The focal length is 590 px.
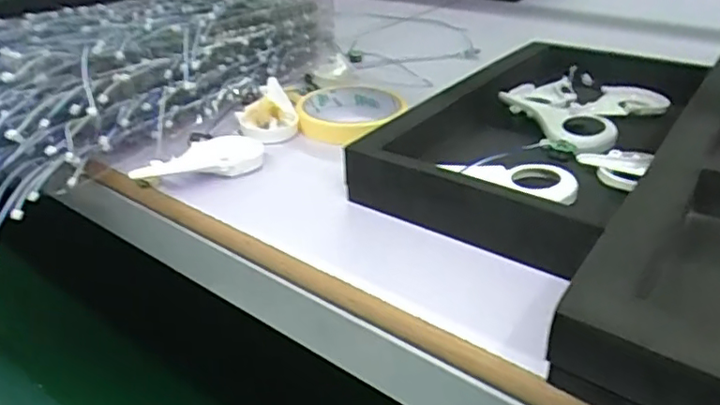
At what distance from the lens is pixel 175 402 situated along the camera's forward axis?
839 millimetres

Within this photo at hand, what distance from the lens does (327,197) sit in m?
0.39

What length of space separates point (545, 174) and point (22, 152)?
0.32 metres

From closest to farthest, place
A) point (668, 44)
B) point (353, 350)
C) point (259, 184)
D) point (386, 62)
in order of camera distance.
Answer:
point (353, 350), point (259, 184), point (386, 62), point (668, 44)

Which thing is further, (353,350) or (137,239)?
(137,239)

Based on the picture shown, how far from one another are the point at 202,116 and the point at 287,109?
7.0 cm

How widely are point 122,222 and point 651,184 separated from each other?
0.35m

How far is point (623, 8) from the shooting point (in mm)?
777

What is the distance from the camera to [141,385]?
86.2 cm

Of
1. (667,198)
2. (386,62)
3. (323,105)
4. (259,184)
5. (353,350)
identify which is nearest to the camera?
(667,198)

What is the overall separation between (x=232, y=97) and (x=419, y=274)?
25.6cm

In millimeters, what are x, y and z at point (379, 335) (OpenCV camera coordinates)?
(10, 66, 294)

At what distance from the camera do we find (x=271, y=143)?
1.464 ft

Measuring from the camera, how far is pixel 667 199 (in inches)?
9.01

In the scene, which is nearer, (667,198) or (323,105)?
(667,198)

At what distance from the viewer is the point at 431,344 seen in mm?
270

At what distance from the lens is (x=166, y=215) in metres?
0.39

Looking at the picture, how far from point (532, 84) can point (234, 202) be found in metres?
0.27

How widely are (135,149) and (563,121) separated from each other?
1.041 feet

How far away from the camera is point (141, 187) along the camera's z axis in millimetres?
392

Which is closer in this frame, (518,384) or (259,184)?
(518,384)

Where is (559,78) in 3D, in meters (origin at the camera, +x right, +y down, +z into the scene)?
(0.175, -0.109, 0.517)

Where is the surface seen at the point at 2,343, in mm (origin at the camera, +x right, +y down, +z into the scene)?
(-555, 219, 917)
